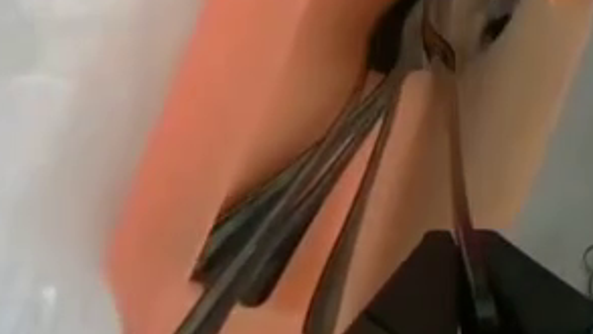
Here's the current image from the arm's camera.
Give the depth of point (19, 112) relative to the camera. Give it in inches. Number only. 8.1
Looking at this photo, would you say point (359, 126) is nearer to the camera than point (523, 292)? No
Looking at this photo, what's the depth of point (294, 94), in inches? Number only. 9.6
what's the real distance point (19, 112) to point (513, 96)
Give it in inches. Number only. 7.0
